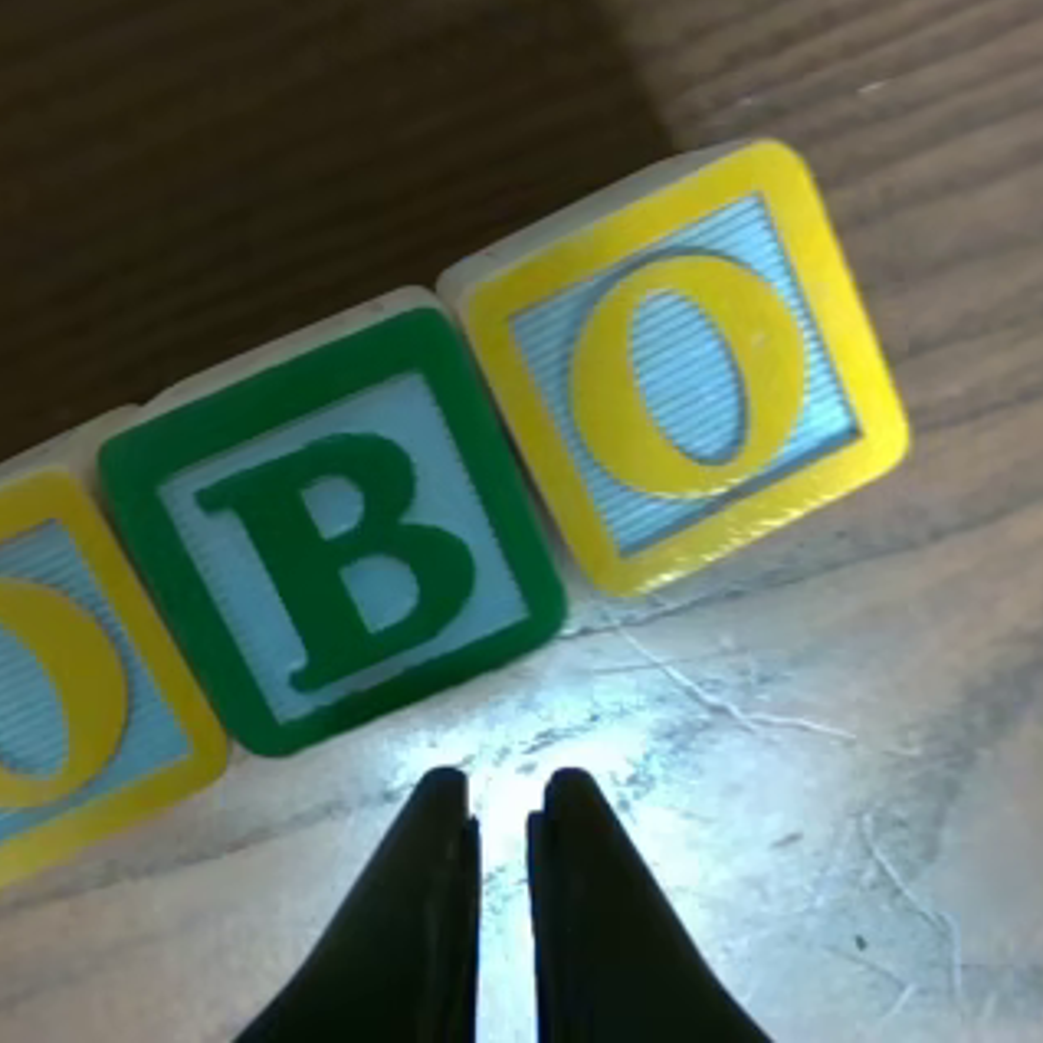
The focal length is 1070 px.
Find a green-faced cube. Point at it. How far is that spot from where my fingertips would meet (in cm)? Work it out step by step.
Where the fingertips would meet: pixel (486, 831), depth ~ 9.5 cm
Green-faced cube: pixel (309, 480), depth ~ 8.3 cm
Forward = object depth - fingertip depth = 8.3 - 9.5 = -1.2 cm
Right of the fingertips ~ -1.4 cm
Down from the fingertips ~ -3.2 cm
Distance = sqrt(forward**2 + right**2 + down**2) = sqrt((-1.2)**2 + (-1.4)**2 + (-3.2)**2) = 3.7 cm
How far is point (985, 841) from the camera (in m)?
0.134
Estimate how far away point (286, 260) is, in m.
0.109
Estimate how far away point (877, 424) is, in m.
0.088
